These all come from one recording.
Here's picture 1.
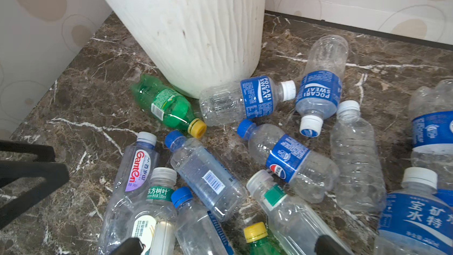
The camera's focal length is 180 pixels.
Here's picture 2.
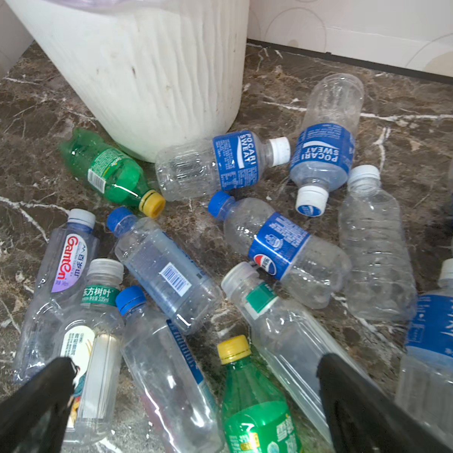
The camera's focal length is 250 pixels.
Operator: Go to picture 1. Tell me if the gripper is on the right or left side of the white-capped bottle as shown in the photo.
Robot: Left
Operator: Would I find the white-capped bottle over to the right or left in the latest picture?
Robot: Right
